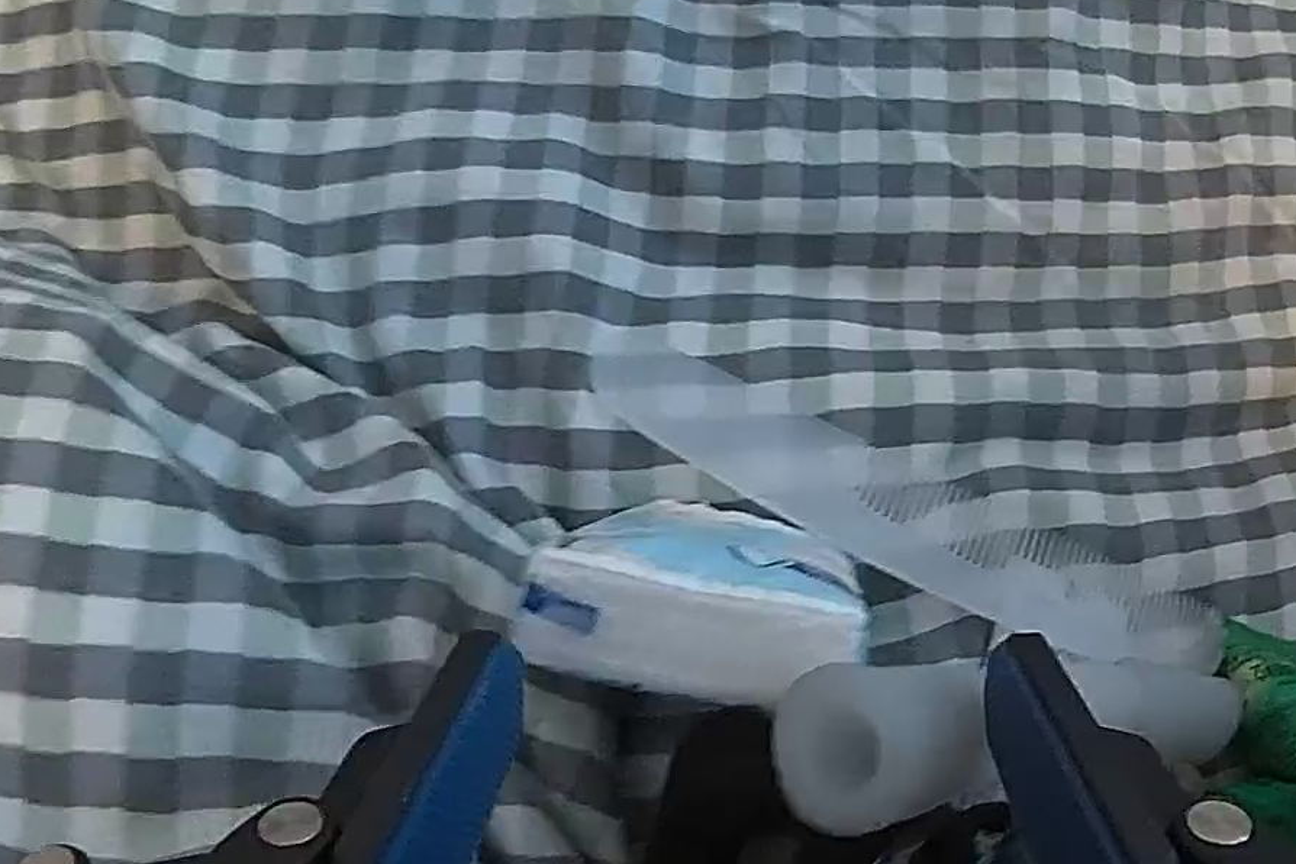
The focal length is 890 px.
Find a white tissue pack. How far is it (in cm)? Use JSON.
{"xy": [682, 600], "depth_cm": 12.8}
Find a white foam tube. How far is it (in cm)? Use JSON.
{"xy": [874, 751], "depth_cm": 10.6}
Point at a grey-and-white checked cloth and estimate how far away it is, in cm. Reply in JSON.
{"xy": [134, 247], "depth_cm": 19.6}
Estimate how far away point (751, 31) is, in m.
0.219
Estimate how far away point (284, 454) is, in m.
0.174
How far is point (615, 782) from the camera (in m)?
0.153
